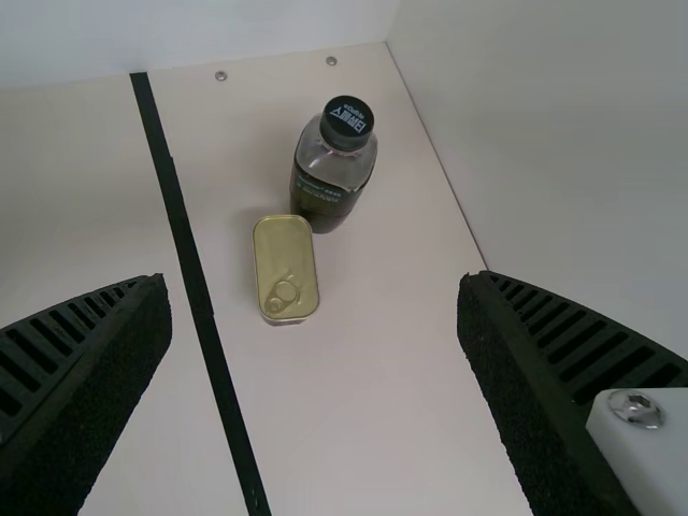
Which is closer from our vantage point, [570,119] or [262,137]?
[570,119]

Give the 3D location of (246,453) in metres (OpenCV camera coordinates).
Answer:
(-0.088, 0.175, 0.375)

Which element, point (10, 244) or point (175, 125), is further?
point (175, 125)

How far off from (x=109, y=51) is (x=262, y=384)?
37.9 centimetres

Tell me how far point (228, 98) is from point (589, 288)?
1.401 ft

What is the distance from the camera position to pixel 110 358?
8.4 cm

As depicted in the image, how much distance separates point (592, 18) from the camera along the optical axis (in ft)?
0.990

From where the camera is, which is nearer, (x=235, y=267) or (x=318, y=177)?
(x=318, y=177)

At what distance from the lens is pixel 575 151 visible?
34.4 centimetres

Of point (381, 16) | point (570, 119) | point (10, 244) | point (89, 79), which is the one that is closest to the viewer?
point (570, 119)

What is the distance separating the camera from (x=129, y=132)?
1.478ft

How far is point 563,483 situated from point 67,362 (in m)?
0.086

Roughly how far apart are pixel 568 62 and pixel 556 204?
117mm

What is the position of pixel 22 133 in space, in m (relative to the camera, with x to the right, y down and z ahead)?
(-0.330, -0.126, 0.427)

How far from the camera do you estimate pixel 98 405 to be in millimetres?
79

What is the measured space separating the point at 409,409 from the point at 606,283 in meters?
0.212

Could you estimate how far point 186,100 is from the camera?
0.477 m

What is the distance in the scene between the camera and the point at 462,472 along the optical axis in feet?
1.337

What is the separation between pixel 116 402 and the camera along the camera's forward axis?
3.37 inches

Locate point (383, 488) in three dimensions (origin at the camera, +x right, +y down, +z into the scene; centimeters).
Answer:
(3.6, 21.4, 38.9)

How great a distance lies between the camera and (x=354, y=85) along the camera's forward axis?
534 mm

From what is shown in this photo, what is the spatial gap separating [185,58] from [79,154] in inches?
6.30

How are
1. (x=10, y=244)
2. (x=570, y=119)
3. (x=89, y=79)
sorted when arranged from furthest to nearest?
(x=89, y=79)
(x=10, y=244)
(x=570, y=119)
